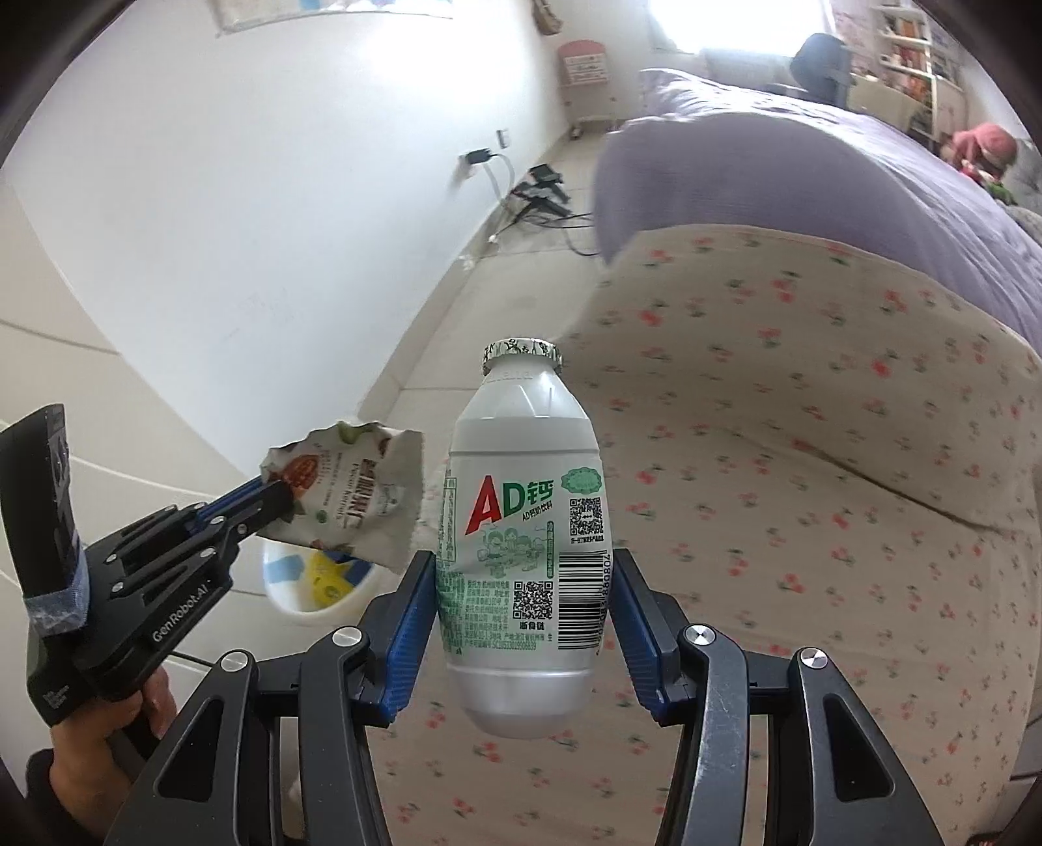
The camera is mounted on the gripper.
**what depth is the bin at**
14.1 inches

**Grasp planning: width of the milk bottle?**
1.8 inches

